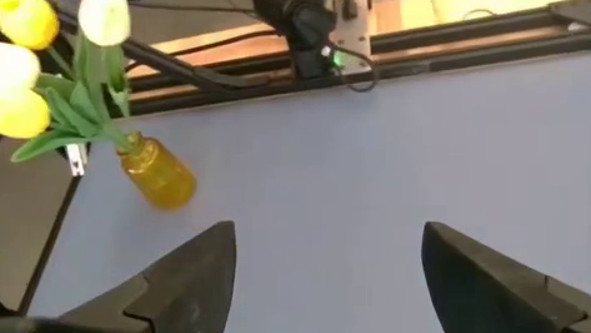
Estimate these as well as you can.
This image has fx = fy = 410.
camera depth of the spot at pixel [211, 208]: 0.525m
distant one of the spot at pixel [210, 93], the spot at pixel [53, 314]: The spot at pixel [210, 93]
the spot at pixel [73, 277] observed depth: 0.514m
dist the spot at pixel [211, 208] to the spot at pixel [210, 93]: 0.194m
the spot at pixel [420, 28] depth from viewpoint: 0.588m
